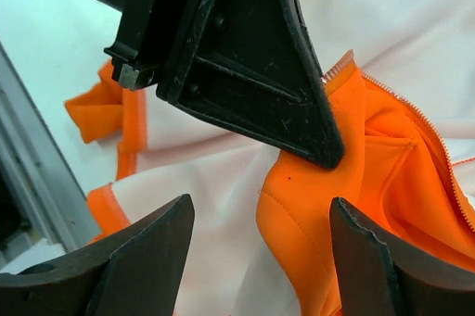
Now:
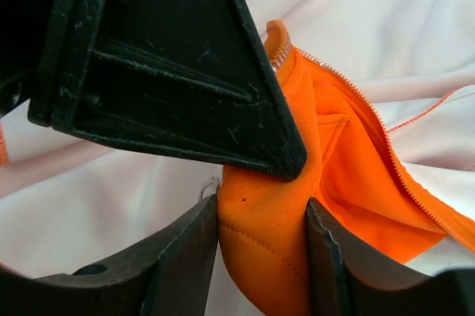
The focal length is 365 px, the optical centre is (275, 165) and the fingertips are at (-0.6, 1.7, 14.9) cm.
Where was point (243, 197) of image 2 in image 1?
[289, 176]
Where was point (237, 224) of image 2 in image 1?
[279, 196]
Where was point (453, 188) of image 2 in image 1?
out of view
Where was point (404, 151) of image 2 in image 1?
[472, 185]
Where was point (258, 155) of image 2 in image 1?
[303, 144]
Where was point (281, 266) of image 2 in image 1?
[309, 245]
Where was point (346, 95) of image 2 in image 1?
[416, 124]
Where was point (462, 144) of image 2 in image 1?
out of view
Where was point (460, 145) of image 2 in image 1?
out of view
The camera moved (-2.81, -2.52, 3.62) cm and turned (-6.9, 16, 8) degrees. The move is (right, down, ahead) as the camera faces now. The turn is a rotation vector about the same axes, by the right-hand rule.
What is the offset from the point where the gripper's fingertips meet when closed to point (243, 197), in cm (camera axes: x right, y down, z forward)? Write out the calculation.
In image 1: (289, 176)
Lens distortion: small
With the camera's turn undone = (289, 176) rotated by (6.9, -16, -8) degrees = (184, 137)
Parallax in y = 137 - 197 = -60 px
Pixels from centre = 137 - 165 = -28 px
Depth = (focal length * move down - pixels from centre * move ahead) / parallax = (365 * (-2.52) - (-28) * 3.62) / (-60) = (-919.8 - (-101.36)) / (-60) = -818.44 / (-60) = 13.6 cm
Right of the camera = (x - centre x) * depth / focal length = (243 - 275) * 13.6 / 365 = -1.2 cm
Down from the camera = (y - centre y) * depth / focal length = (197 - 165) * 13.6 / 365 = 1.2 cm
From the fingertips = (right, down, depth) - fingertips = (-1.2, 1.2, 13.6) - (-0.6, 1.7, 14.9) = (-0.6, -0.5, -1.3) cm
Is that point where the fingertips would close? maybe
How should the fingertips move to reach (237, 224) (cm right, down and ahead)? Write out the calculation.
In image 1: (279, 196)
Lens distortion: small
With the camera's turn undone = (279, 196) rotated by (6.9, -16, -8) degrees = (176, 159)
Parallax in y = 159 - 224 = -65 px
Pixels from centre = 159 - 165 = -6 px
Depth = (focal length * move down - pixels from centre * move ahead) / parallax = (365 * (-2.52) - (-6) * 3.62) / (-65) = (-919.8 - (-21.72)) / (-65) = -898.08 / (-65) = 13.8 cm
Right of the camera = (x - centre x) * depth / focal length = (237 - 275) * 13.8 / 365 = -1.4 cm
Down from the camera = (y - centre y) * depth / focal length = (224 - 165) * 13.8 / 365 = 2.2 cm
From the fingertips = (right, down, depth) - fingertips = (-1.4, 2.2, 13.8) - (-0.6, 1.7, 14.9) = (-0.8, 0.5, -1.1) cm
Is that point where the fingertips would close? yes
